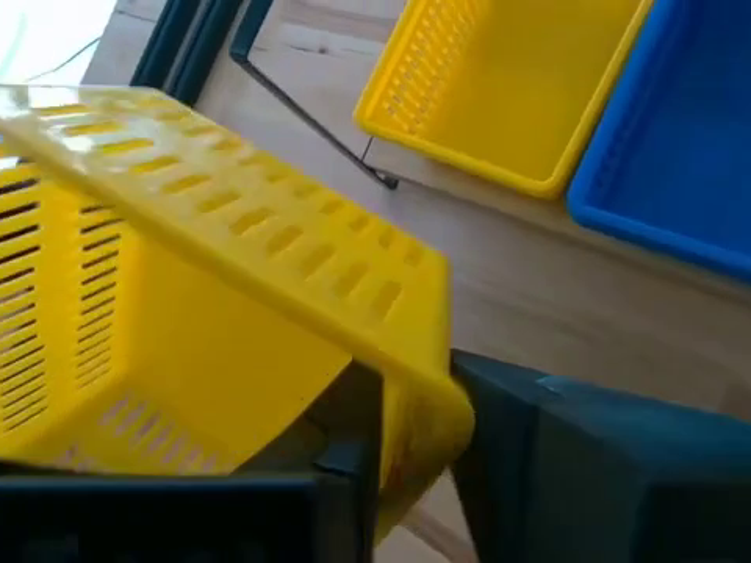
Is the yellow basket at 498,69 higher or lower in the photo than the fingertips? Higher
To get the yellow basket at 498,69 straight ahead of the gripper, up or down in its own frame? Up
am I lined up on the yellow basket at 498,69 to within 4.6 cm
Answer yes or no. No
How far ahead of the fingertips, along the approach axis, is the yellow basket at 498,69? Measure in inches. 11.1 in
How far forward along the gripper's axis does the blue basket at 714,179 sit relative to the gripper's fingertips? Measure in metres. 0.186 m
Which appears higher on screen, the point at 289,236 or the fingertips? The point at 289,236
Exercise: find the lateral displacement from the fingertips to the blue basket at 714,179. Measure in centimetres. Right by 18.5 cm
